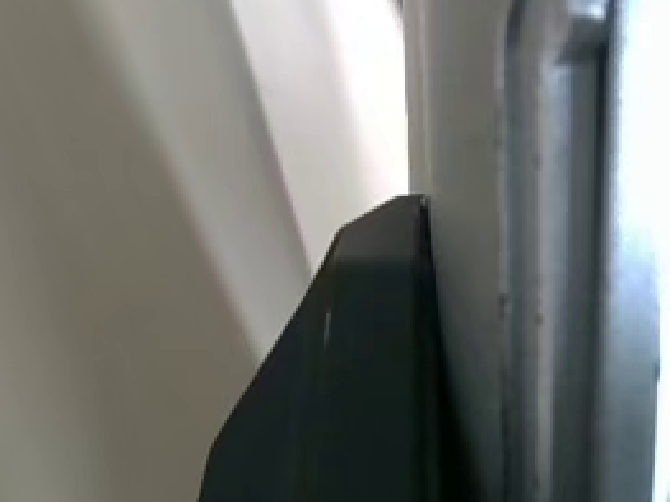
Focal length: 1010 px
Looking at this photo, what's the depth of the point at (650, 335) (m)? 0.056 m, roughly.
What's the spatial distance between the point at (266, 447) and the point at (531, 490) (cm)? The distance is about 1.7 cm.
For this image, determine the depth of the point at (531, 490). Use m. The depth is 0.059 m.
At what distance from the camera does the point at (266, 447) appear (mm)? I'd estimate 66 mm.
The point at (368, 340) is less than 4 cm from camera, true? nope
